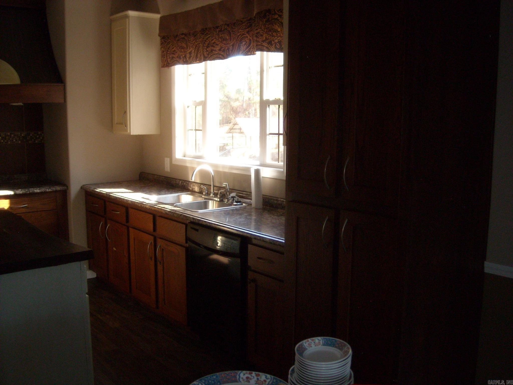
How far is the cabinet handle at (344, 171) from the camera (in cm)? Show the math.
Opposite edges: (348, 156), (347, 190)
Physical size ≈ 14.8 cm
Size in pixels = √((348 − 347)² + (190 − 156)²) = 34 px
Focal length ≈ 520 px
Depth = focal length × physical size ÷ size in pixels = 520 × 14.8 ÷ 34 = 226.4 cm
